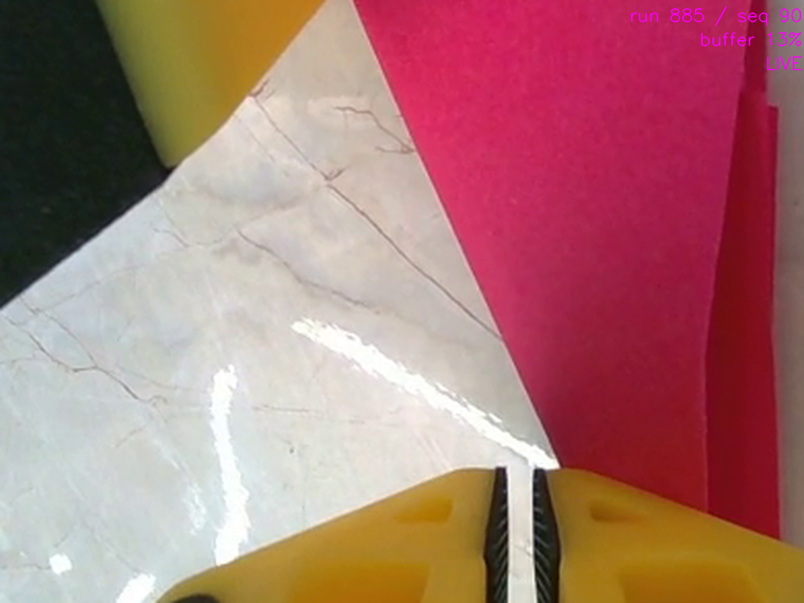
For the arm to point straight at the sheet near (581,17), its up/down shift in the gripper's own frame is 5.5 centimetres up.
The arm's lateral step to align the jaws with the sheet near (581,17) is 0.5 centimetres to the right.
